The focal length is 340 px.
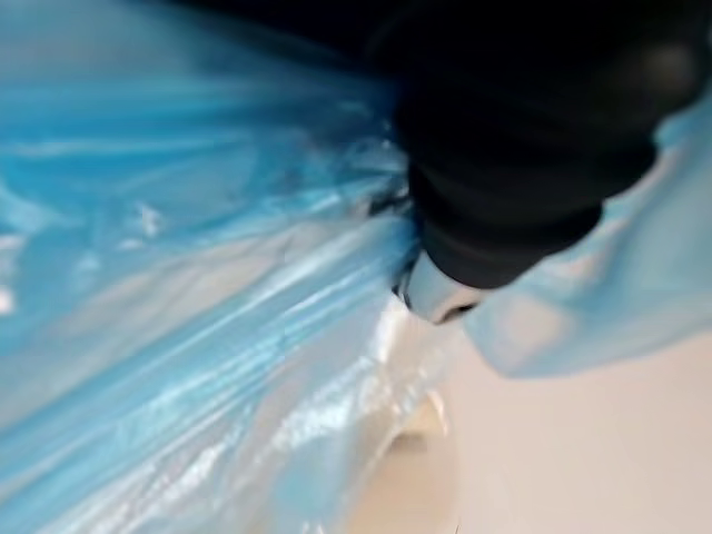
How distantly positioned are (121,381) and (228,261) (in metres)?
0.048

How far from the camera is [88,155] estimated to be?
0.084 metres

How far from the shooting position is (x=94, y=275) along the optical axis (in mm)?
92

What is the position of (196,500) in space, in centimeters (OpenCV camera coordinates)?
(-7.1, 9.3, 14.1)

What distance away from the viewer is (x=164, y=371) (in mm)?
108

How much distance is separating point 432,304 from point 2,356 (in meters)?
0.121

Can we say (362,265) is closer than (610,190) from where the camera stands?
No

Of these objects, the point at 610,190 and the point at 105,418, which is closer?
the point at 610,190

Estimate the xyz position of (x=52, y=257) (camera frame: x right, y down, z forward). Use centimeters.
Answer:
(-8.0, -0.5, 8.6)

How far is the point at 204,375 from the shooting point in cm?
11.5

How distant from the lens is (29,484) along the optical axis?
0.316ft

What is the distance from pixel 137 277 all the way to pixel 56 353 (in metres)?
0.028

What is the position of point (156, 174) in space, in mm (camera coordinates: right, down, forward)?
(-56, -28, 91)

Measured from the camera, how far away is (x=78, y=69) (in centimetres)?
7.6

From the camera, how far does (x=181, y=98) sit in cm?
8.6

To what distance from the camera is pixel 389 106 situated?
9.2cm

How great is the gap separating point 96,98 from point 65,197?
0.025 m

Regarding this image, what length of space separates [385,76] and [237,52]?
38 millimetres

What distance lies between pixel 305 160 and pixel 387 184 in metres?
0.025

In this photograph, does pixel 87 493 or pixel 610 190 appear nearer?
pixel 610 190

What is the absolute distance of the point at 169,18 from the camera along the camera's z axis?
0.255ft
